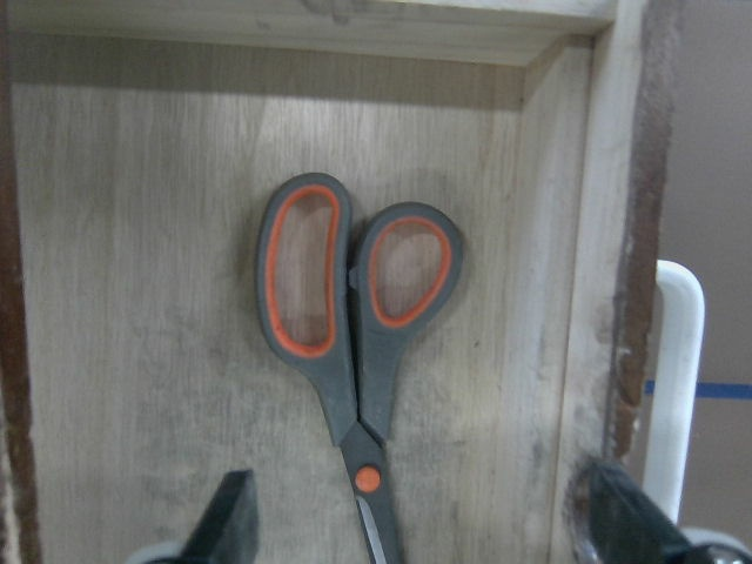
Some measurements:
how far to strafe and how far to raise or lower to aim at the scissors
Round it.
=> The move is 0.02 m left and 0.03 m up.
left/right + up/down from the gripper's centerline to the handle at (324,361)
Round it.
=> 0.03 m left and 0.02 m up.
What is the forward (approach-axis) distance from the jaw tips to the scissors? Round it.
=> About 0.05 m.
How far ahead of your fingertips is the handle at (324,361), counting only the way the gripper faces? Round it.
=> Around 0.05 m forward.
